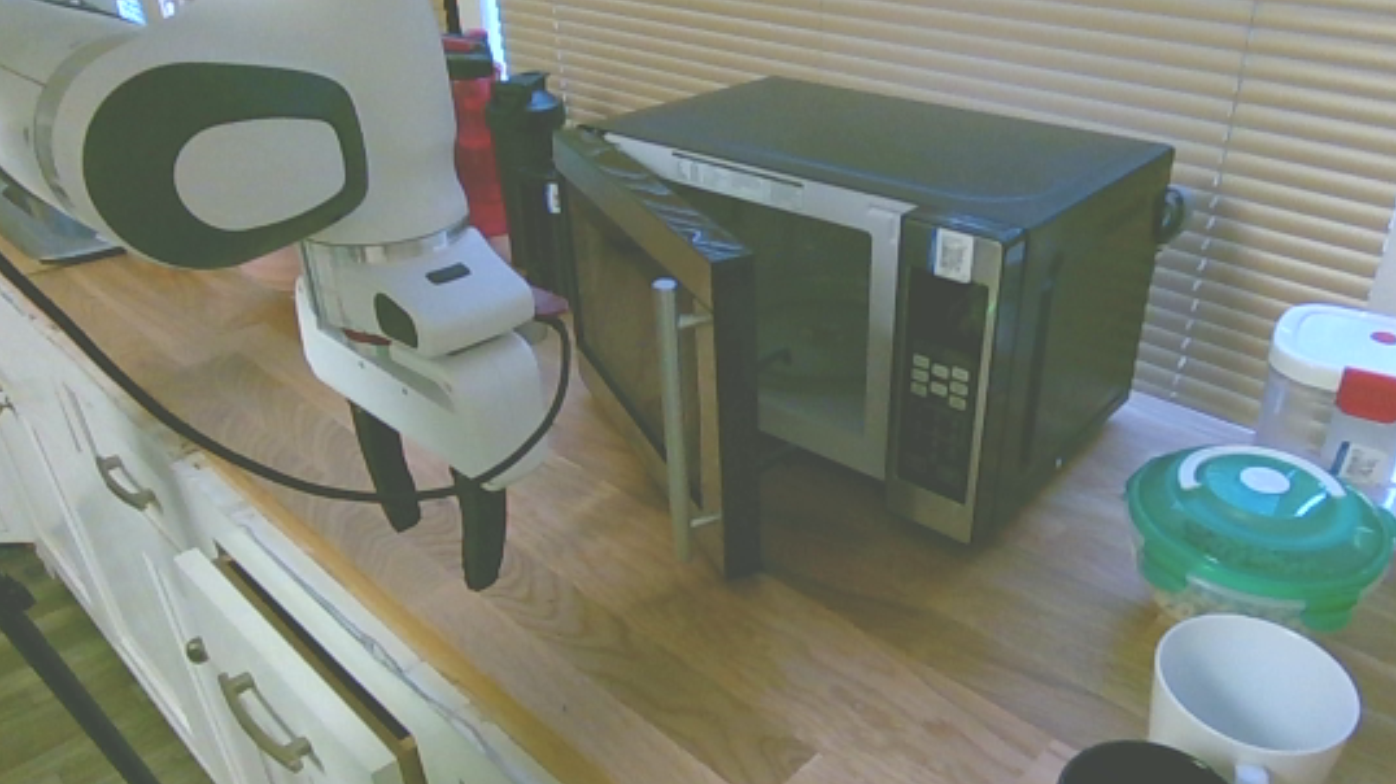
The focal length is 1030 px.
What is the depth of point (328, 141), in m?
0.444
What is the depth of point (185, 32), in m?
0.420
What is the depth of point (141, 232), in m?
0.416
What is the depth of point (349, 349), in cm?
58.8
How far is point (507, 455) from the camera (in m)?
0.528
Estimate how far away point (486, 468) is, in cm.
52.6
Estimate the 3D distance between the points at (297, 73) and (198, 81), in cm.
4.0
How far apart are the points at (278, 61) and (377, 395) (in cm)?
20.5
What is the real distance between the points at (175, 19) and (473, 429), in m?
0.215
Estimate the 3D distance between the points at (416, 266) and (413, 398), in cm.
7.9
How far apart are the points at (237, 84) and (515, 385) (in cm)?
17.9
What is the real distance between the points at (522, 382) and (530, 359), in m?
0.013
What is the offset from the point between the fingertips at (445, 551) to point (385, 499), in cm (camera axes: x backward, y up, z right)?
-0.5, 3.2, -3.9
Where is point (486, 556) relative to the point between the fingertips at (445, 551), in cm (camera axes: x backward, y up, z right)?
4.1, 0.2, 3.8
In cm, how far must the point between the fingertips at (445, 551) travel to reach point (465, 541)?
6.2
